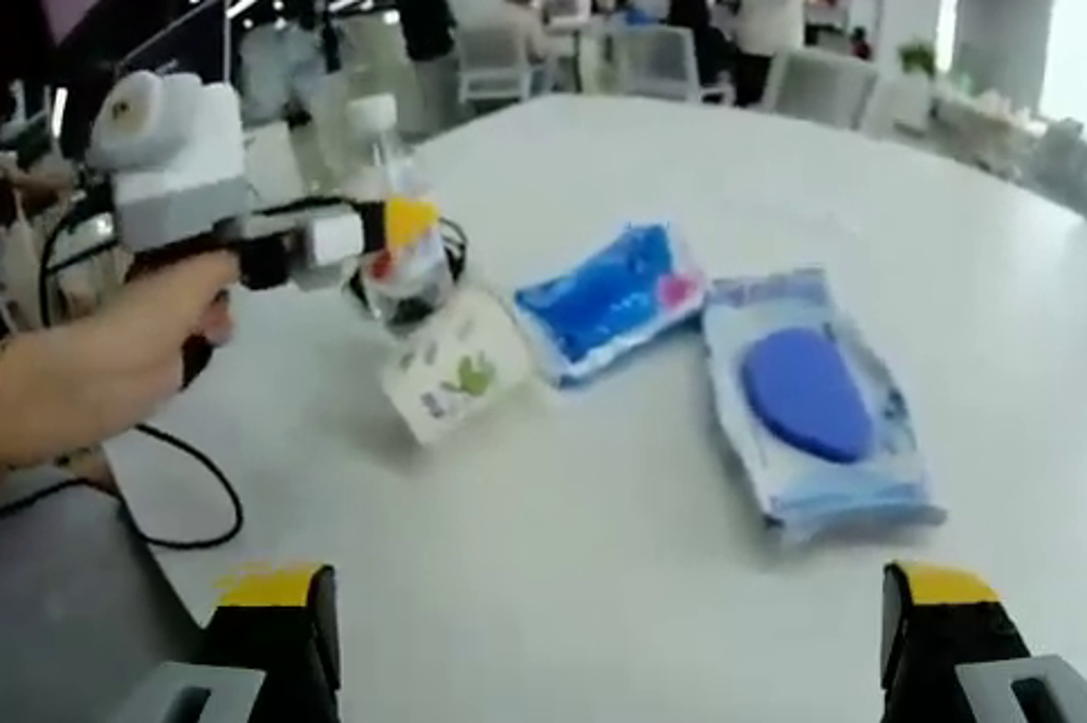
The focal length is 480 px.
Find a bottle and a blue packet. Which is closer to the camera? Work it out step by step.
Bottle: at (407, 281), depth ≈ 27.7 cm
Blue packet: at (591, 315), depth ≈ 32.3 cm
Compare the depths: 27.7 < 32.3
Answer: bottle
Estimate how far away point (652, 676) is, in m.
0.163
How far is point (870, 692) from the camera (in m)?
0.143
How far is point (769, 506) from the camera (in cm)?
20.1
